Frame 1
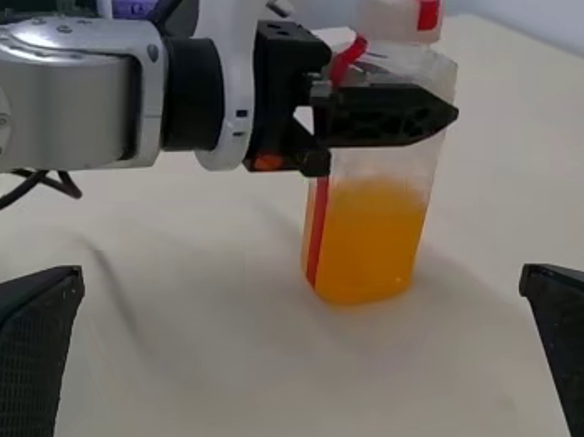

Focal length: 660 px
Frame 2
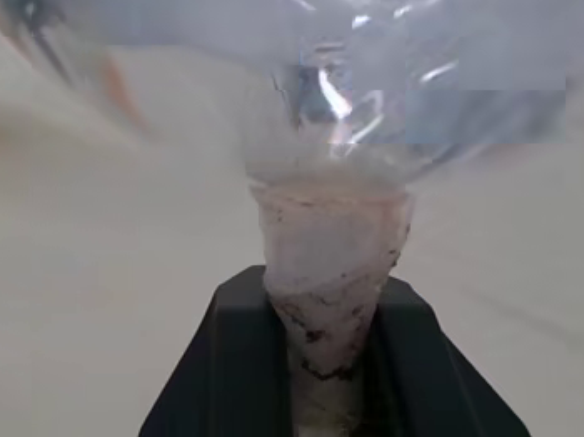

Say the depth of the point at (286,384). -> around 2.6 inches
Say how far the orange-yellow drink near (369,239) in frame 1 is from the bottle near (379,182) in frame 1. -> around 1.4 inches
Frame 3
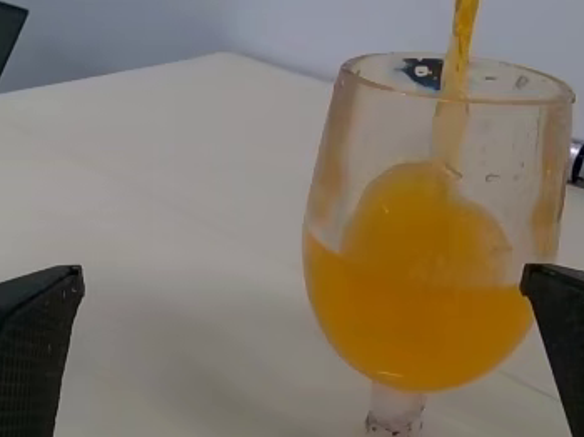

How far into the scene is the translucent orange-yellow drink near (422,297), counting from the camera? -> around 6.4 inches
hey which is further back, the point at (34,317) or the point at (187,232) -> the point at (187,232)
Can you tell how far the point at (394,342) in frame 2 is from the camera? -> around 2.8 inches
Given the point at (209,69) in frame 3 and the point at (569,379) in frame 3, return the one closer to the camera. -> the point at (569,379) in frame 3
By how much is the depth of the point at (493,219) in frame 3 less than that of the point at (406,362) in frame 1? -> 6.5 inches
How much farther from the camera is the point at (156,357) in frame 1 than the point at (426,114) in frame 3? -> 6.2 inches
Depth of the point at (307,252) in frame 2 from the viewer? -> around 2.7 inches
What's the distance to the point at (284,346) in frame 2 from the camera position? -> around 2.8 inches
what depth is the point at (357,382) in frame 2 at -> around 3.0 inches
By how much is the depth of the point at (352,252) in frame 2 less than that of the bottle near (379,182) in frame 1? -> 10.5 inches
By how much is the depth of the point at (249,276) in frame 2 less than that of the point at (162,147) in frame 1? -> 7.9 inches
